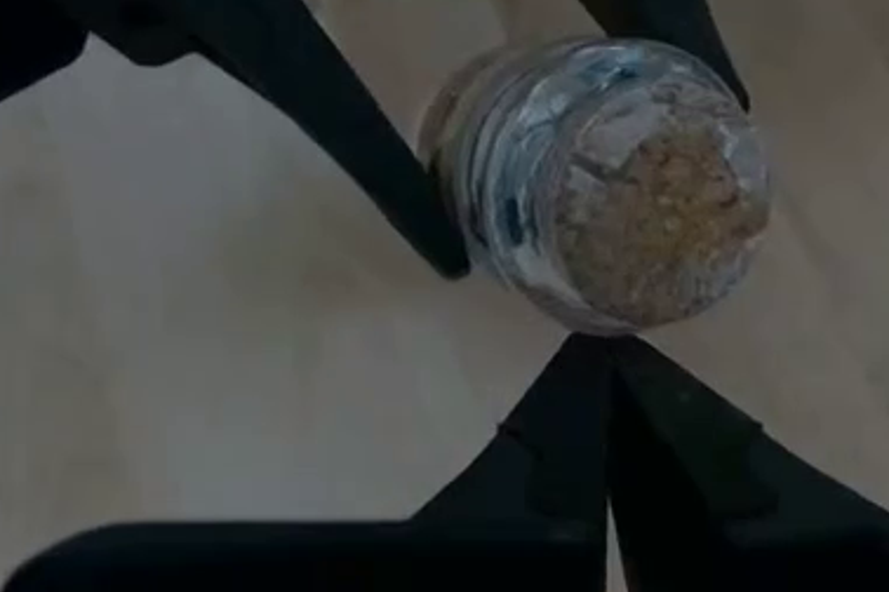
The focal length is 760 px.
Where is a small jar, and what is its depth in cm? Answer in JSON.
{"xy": [589, 137], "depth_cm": 9.7}
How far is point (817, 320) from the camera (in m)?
0.180
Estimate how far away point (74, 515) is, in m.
0.185
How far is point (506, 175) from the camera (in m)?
0.104
